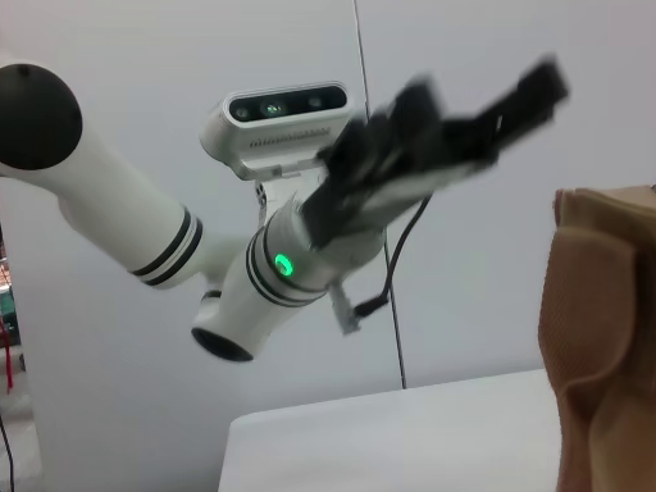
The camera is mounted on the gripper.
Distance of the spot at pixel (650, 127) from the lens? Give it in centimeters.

84.4 cm

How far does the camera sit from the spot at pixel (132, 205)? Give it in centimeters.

53.9 cm

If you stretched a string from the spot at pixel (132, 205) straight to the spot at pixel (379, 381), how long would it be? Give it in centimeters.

40.7 cm

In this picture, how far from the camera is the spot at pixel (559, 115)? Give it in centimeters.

83.9 cm

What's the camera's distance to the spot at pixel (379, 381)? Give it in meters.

0.852 m

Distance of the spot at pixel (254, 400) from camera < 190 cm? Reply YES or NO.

YES

